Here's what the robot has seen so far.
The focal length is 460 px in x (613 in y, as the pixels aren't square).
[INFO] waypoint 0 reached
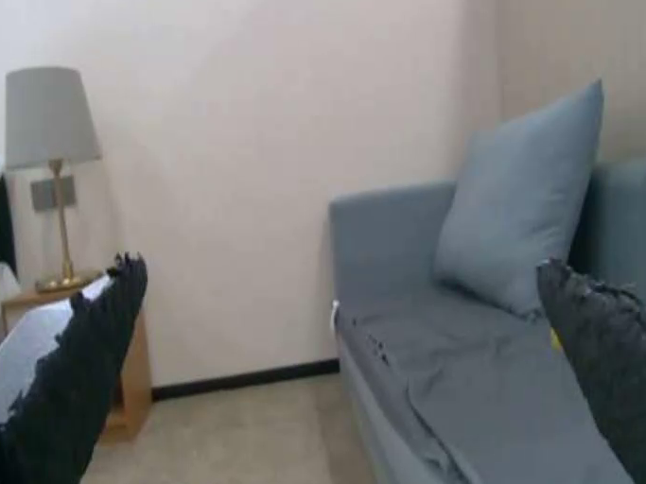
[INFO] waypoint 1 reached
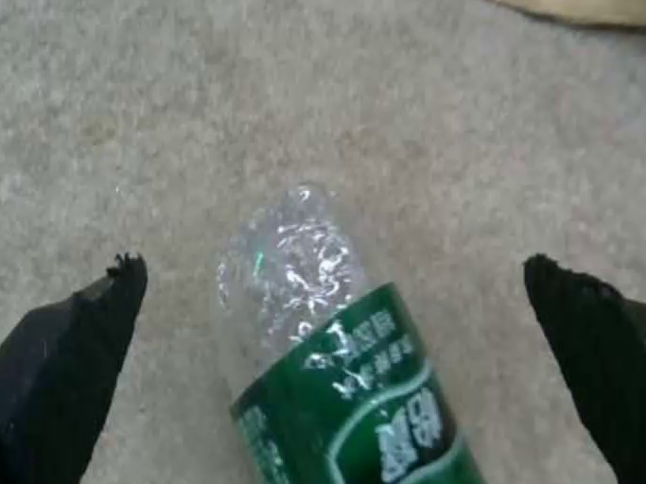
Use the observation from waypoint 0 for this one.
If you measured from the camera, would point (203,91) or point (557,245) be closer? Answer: Point (557,245)
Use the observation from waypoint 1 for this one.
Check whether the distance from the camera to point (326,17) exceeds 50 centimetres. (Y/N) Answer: N
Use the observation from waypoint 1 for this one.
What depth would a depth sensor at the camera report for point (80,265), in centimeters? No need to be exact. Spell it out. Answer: Nineteen centimetres
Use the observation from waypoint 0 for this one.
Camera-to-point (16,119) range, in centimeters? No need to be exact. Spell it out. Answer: One hundred fifty-four centimetres
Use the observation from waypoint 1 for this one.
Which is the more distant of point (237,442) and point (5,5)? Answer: Point (5,5)
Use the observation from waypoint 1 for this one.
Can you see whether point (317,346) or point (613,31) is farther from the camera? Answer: Point (613,31)
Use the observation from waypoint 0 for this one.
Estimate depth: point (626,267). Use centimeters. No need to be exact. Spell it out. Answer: One hundred eighteen centimetres
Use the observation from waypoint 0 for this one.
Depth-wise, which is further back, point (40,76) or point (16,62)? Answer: Point (16,62)
